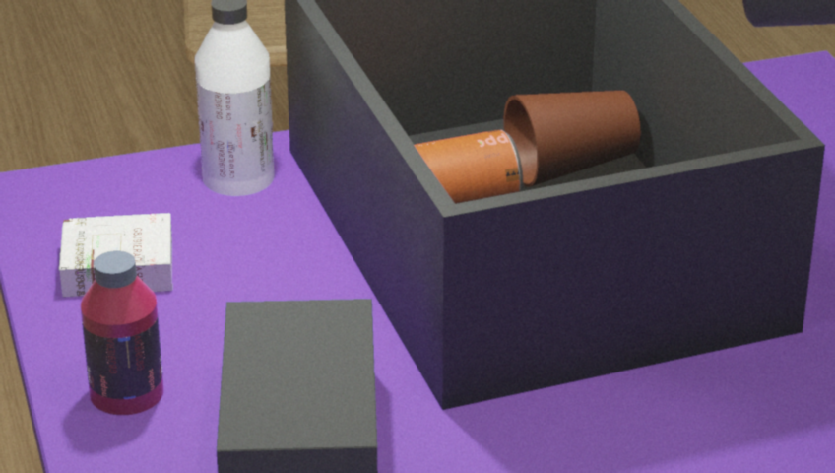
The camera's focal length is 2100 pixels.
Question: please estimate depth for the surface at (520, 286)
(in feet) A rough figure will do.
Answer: 5ft.

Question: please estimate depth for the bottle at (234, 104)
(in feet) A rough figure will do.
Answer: 6ft.

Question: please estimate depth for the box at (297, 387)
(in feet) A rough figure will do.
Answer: 5ft.

